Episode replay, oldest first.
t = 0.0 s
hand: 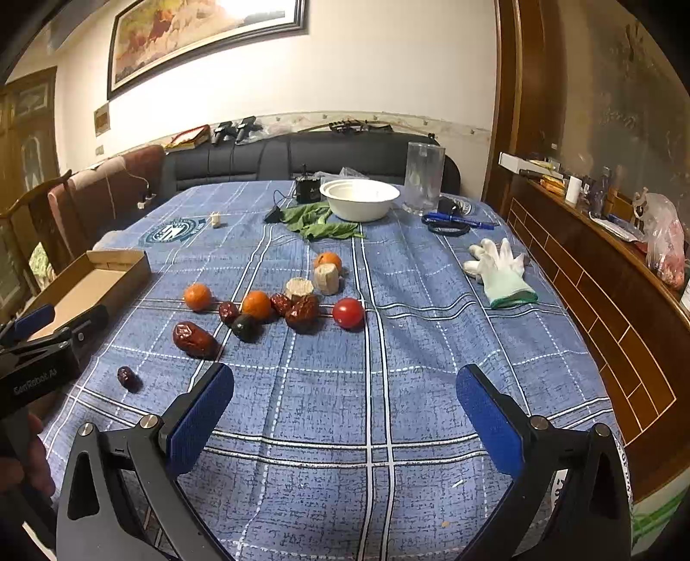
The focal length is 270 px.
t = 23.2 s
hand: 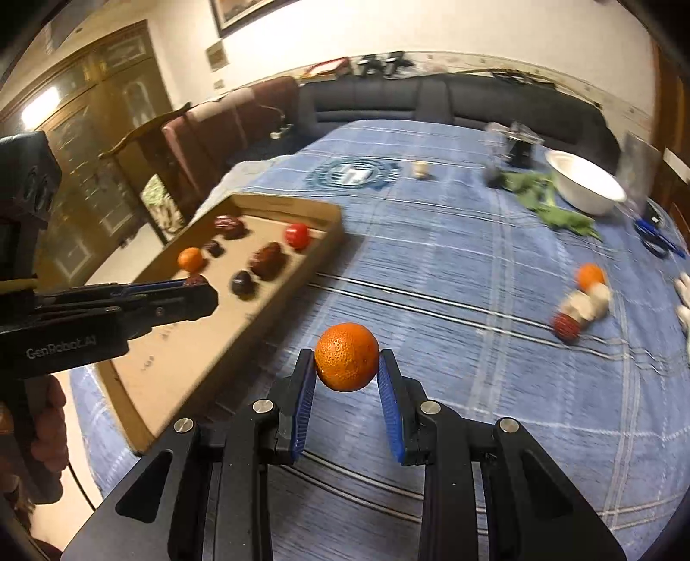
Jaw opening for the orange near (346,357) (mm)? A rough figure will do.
29
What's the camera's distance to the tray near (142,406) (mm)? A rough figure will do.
180
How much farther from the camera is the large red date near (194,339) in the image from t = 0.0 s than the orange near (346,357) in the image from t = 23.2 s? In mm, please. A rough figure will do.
102
